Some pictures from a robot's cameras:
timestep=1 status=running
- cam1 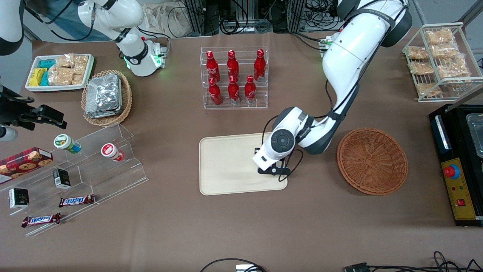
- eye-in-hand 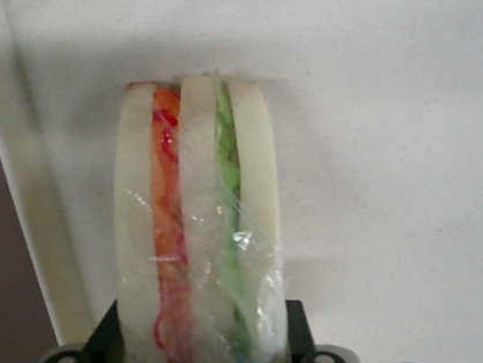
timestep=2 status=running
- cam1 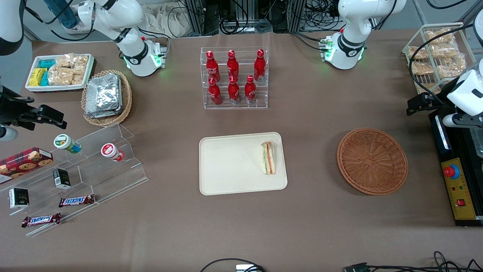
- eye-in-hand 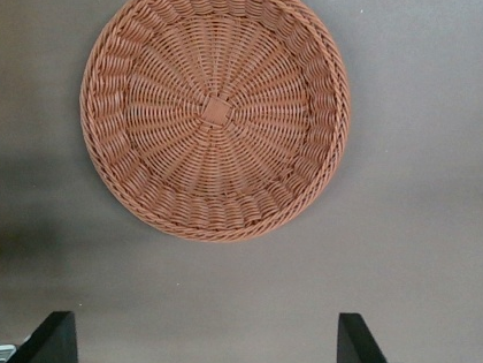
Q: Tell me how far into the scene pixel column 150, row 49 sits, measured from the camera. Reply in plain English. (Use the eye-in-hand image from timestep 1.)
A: The estimated depth of pixel column 150, row 49 from the camera is 15.4 centimetres.
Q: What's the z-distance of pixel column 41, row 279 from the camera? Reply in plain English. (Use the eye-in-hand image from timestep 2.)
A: Along the camera's viewing axis, pixel column 41, row 279 is 59.1 centimetres out.
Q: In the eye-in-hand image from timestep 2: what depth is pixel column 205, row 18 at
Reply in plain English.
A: Judging by eye, pixel column 205, row 18 is 49.6 centimetres from the camera.
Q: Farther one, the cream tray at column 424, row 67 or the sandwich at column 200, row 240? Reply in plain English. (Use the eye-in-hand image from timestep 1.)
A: Of the cream tray at column 424, row 67 and the sandwich at column 200, row 240, the one with the larger depth is the cream tray.
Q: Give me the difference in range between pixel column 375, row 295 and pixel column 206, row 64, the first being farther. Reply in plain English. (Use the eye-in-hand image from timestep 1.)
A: The depth of pixel column 375, row 295 exceeds that of pixel column 206, row 64 by 3.9 centimetres.
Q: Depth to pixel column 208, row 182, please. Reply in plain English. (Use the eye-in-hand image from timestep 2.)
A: The picture puts pixel column 208, row 182 at a depth of 54.4 centimetres.
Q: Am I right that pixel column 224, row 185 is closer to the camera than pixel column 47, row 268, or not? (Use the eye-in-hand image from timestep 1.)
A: yep
